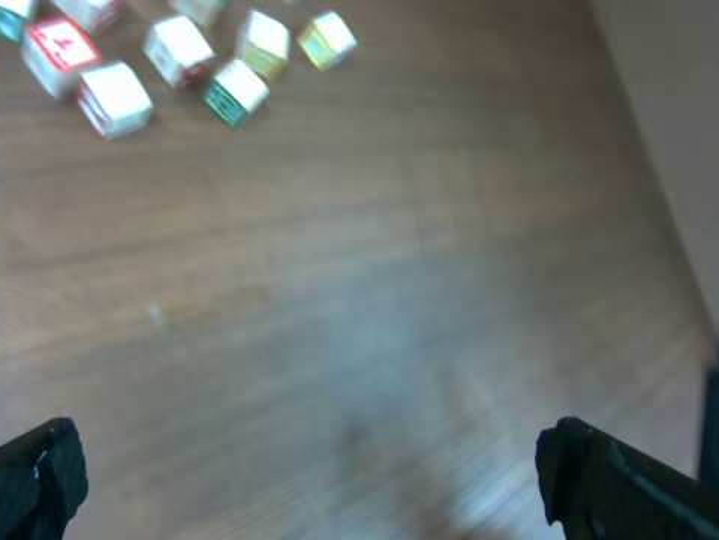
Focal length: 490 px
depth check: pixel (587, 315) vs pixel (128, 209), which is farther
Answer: pixel (587, 315)
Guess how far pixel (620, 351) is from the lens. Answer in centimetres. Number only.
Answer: 64.5
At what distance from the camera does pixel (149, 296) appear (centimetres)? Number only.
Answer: 30.2
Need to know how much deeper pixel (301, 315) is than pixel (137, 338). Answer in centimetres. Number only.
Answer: 7.7
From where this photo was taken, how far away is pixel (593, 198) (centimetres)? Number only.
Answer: 69.6
